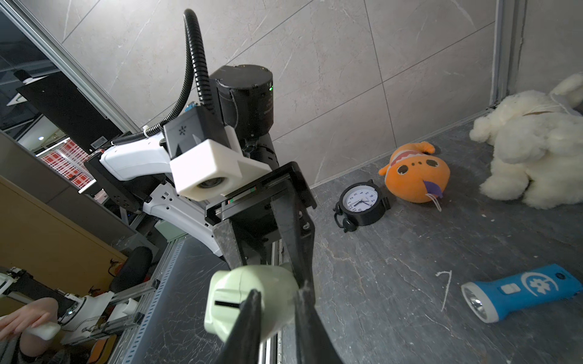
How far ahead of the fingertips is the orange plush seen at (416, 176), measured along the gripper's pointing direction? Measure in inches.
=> 12.4 inches
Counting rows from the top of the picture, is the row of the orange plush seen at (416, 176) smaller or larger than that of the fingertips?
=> smaller
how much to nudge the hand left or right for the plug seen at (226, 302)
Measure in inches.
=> left 1.1 inches
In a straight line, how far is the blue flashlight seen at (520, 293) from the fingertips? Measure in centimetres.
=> 37.5 centimetres
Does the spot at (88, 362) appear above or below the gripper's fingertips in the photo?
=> below
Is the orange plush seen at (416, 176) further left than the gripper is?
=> no
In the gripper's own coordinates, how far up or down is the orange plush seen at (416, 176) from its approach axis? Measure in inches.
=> down 3.5 inches
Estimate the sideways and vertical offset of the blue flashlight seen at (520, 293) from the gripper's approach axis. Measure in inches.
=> right 12.5 inches, down 6.2 inches
